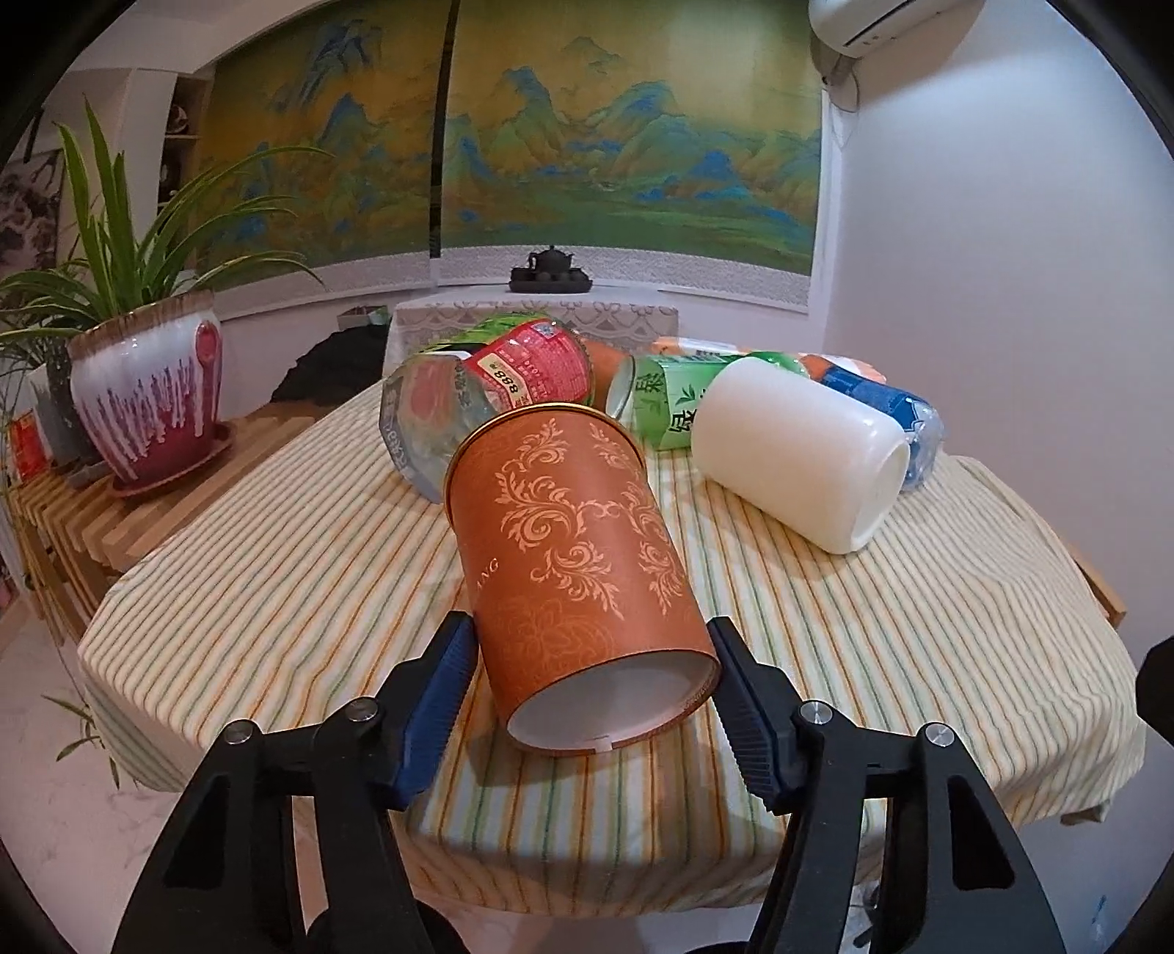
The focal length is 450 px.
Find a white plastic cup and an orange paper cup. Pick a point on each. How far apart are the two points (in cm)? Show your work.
White plastic cup: at (817, 459), depth: about 17.5 cm
Orange paper cup: at (596, 650), depth: about 8.4 cm
Gap across the image: about 10.6 cm
Depth gap = 17.5 - 8.4 = 9.1 cm
Distance = sqrt(gap across the image^2 + depth gap^2) = sqrt(10.6^2 + 9.1^2) = 14.0 cm
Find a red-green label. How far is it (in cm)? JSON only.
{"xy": [536, 362], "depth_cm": 20.7}
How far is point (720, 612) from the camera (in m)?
0.165
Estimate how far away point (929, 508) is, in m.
0.245
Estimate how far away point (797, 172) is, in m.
1.271
